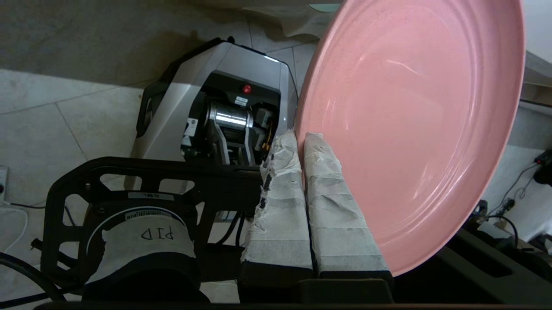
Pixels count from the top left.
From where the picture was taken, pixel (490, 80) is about 190 mm away.
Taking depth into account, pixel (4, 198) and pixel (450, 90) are 1328 mm apart.
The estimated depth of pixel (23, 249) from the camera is 1067 mm.
